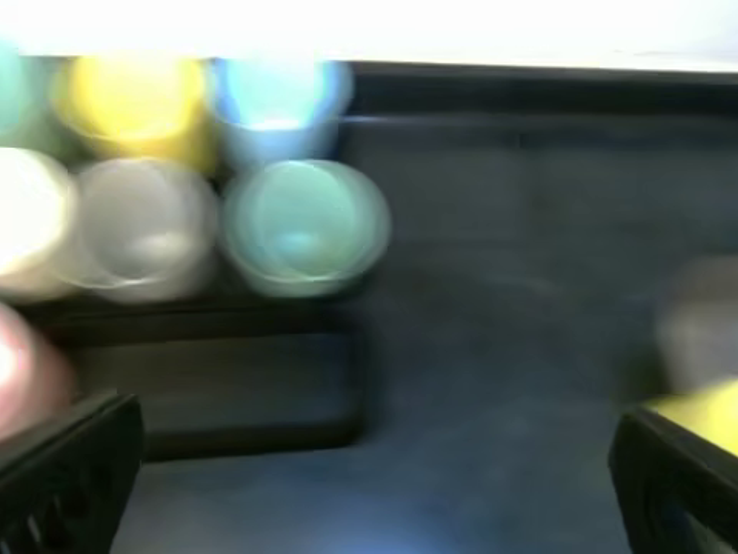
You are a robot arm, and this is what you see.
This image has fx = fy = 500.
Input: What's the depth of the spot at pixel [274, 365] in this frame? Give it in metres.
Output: 0.344 metres
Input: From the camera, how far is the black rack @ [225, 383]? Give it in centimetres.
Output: 33.2 centimetres
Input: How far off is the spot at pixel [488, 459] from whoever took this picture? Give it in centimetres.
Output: 35.0 centimetres
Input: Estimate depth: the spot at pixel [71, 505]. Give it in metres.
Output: 0.084 metres
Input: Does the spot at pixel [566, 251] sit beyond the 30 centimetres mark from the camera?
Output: Yes
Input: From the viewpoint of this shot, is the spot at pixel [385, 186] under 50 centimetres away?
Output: Yes
